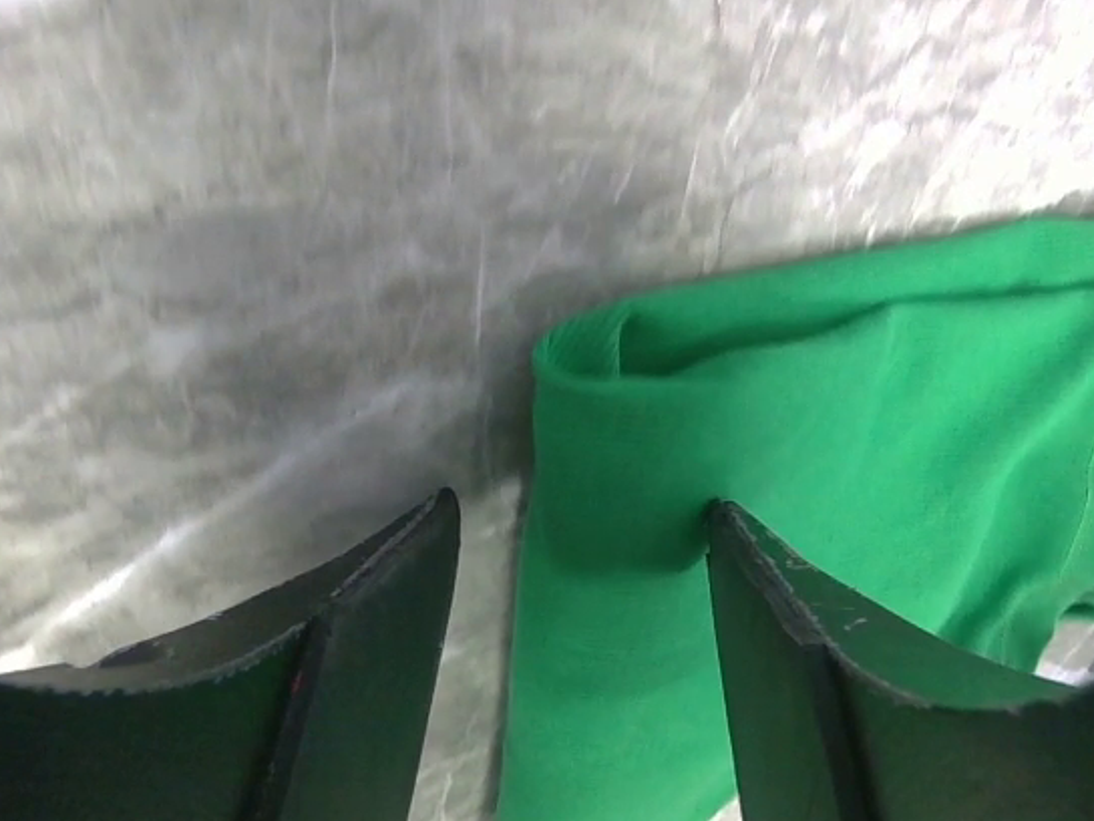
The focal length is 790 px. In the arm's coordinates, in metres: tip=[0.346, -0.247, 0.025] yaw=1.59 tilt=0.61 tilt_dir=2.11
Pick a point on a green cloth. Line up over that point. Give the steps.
Green cloth: pixel (978, 423)
Where the gripper would land: (579, 513)
Gap right in the image: about 0.108 m
Gap up in the image: about -0.011 m, ignoring height (the point only appears above the landing spot because of the viewpoint)
Image right, in the arm's axes = (cos(yaw), sin(yaw)) = (cos(1.59), sin(1.59)) = (-0.019, 1.000)
Image up, in the arm's axes = (-sin(yaw), cos(yaw)) = (-1.000, -0.019)
Move = gap right * image right + gap up * image up = 0.108 * (-0.019, 1.000) + (-0.011) * (-1.000, -0.019) = (0.009, 0.108) m
Target = tip + move = (0.346, -0.247) + (0.009, 0.108) = (0.355, -0.139) m
Length of the move = sqrt(0.009^2 + 0.108^2) = 0.108 m
Lined up to begin with (within 0.02 m)? 0.108 >= 0.02, so no
